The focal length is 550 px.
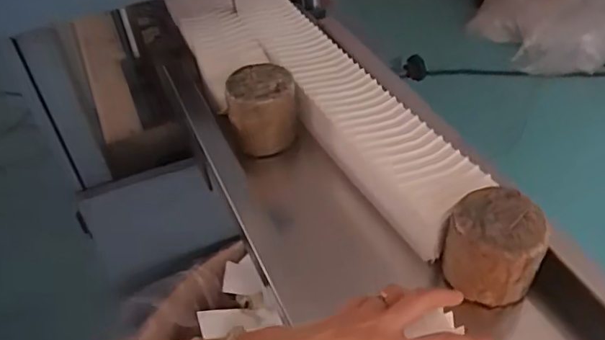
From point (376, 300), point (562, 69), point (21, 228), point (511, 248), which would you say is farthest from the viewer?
point (562, 69)

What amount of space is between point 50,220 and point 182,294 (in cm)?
126.9

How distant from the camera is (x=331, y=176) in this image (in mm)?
807

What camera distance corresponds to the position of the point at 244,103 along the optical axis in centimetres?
71.0

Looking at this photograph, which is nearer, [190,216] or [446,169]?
[446,169]

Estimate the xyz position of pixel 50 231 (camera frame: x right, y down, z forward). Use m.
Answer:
(-0.984, 0.240, 2.114)

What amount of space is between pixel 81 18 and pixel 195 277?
611 mm

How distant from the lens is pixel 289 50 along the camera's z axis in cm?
86.2

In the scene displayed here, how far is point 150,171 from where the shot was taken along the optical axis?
3.233 ft

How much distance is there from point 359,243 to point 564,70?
2.05 m

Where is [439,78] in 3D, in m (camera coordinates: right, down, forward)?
(0.622, -0.417, 2.498)

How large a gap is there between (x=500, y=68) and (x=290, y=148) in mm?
2045

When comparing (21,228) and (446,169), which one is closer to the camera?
(446,169)

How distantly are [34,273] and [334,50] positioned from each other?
1613 mm

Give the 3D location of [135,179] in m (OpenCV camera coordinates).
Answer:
(-0.302, 0.016, 0.980)

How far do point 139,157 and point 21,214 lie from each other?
130.5 cm

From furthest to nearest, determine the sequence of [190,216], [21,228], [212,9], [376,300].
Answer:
1. [21,228]
2. [190,216]
3. [212,9]
4. [376,300]

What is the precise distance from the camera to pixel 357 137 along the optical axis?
0.68 m

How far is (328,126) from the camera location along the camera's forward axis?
2.429ft

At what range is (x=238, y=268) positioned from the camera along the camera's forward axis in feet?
3.75

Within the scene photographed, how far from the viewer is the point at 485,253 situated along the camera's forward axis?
0.53m

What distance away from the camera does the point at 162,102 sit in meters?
1.04

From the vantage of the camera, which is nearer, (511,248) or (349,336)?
(349,336)
